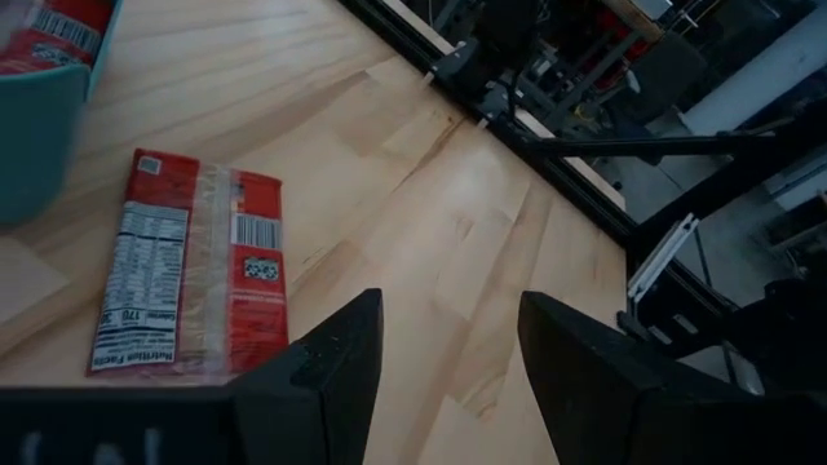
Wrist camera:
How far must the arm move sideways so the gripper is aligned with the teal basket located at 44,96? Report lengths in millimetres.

165 mm left

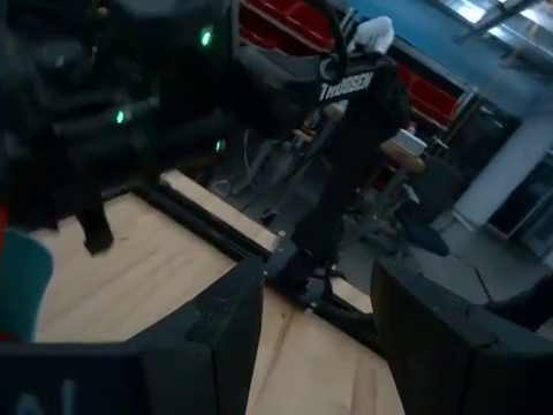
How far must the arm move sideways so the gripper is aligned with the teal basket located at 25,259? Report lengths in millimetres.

262 mm left

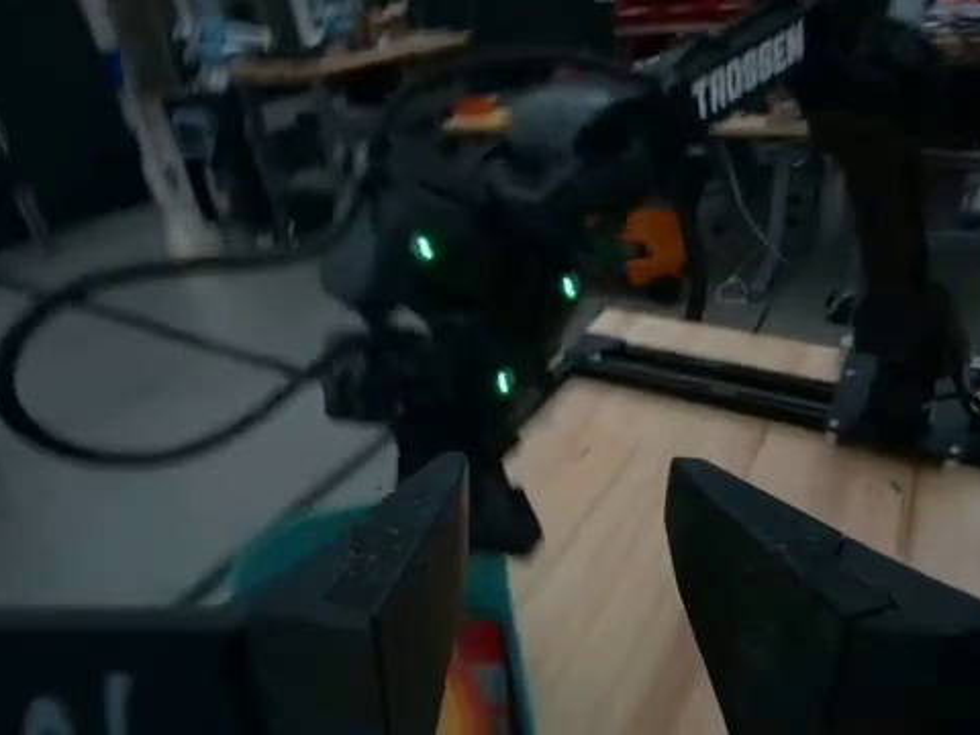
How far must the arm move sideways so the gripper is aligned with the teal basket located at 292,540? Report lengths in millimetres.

173 mm left

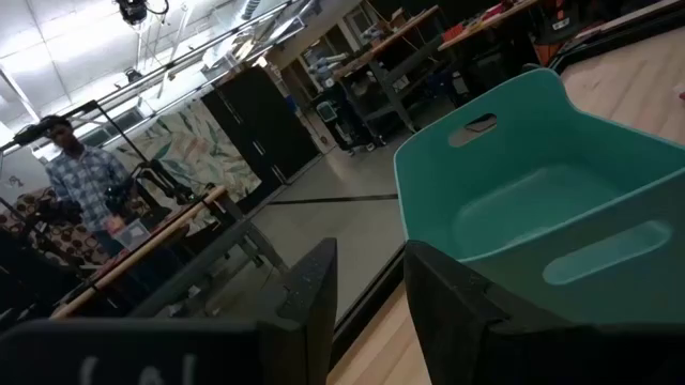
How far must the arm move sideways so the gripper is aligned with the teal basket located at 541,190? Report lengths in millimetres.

207 mm right

